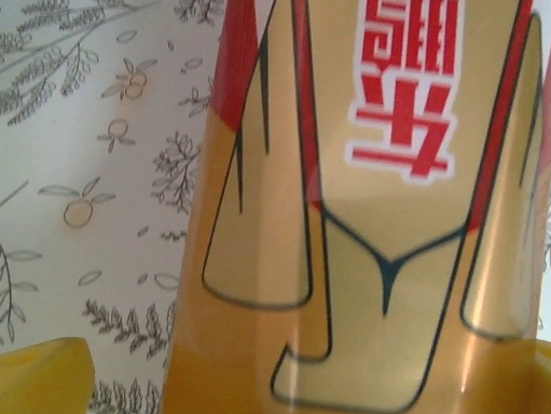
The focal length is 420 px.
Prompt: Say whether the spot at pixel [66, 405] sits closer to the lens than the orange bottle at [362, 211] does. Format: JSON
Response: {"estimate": false}

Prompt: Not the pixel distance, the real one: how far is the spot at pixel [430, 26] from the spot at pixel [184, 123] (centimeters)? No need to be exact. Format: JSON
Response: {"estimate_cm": 8}

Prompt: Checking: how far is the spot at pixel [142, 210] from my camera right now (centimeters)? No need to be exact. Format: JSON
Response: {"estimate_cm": 12}

